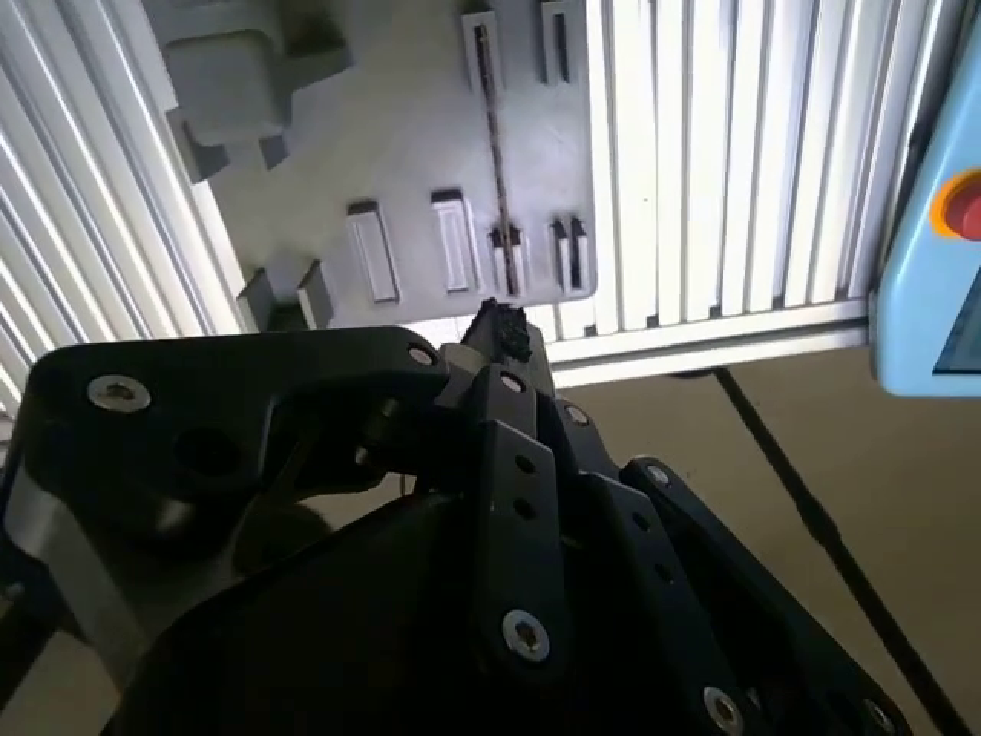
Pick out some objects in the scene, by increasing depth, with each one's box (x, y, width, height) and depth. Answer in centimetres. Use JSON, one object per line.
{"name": "gray plastic block", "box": [164, 31, 126, 115], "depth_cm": 17.8}
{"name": "gray plastic block", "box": [238, 270, 39, 61], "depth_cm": 33.5}
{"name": "gray plastic block", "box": [299, 261, 34, 69], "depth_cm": 33.5}

